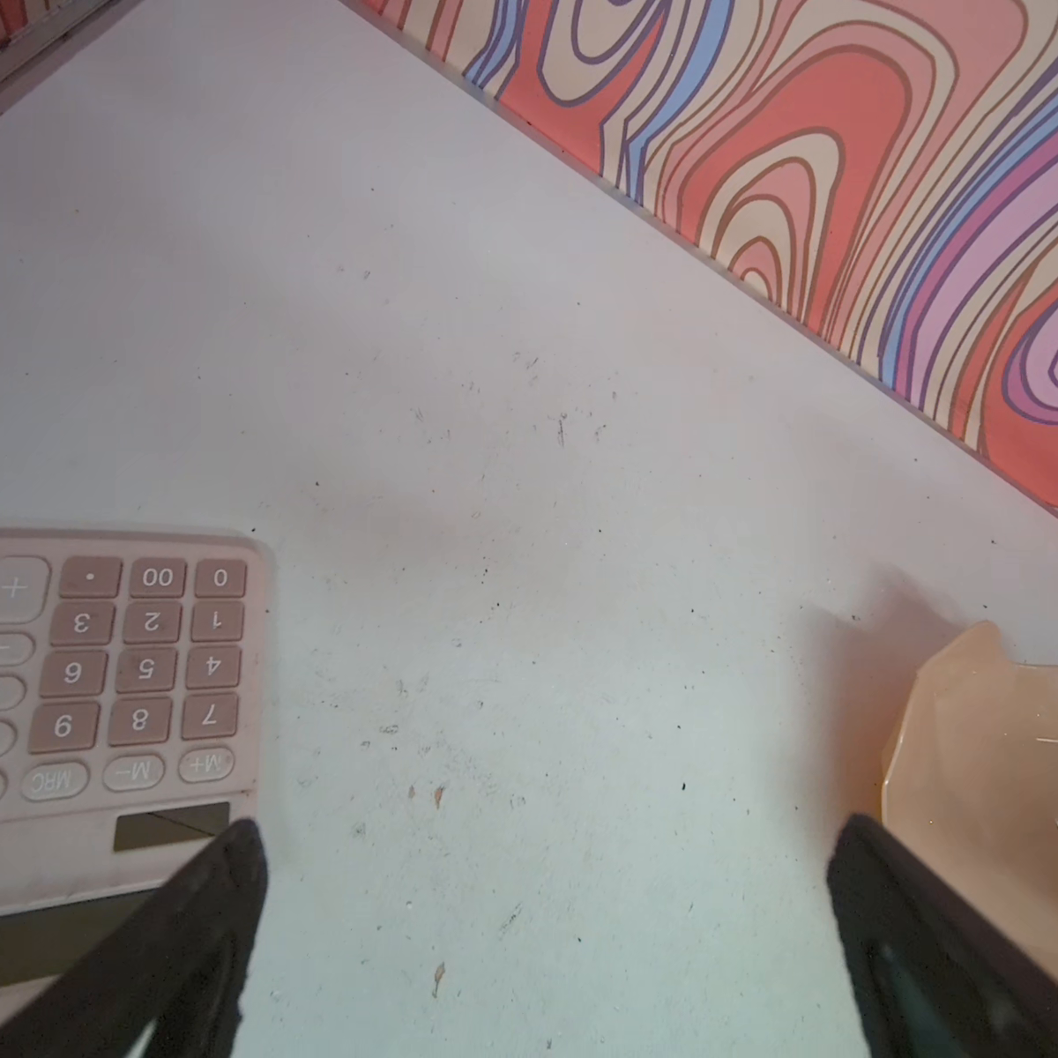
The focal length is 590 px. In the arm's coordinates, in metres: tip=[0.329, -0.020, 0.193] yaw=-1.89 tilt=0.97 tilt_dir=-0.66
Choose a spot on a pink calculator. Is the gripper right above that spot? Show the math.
Pink calculator: pixel (37, 755)
Spot straight below the gripper: (345, 830)
Error right in the picture ≈ -0.105 m
Error up in the picture ≈ 0.023 m
Picture right, in the arm's axes = (cos(yaw), sin(yaw)) = (cos(-1.89), sin(-1.89)) = (-0.314, -0.949)
Picture up, in the arm's axes = (-sin(yaw), cos(yaw)) = (0.949, -0.314)
Move = error right * picture right + error up * picture up = -0.105 * (-0.314, -0.949) + 0.023 * (0.949, -0.314) = (0.055, 0.092) m
Goal = tip + move = (0.329, -0.020) + (0.055, 0.092) = (0.384, 0.072) m
Length of the move = sqrt(0.055^2 + 0.092^2) = 0.107 m
Lined up (within 0.02 m)? 0.107 >= 0.02, so no
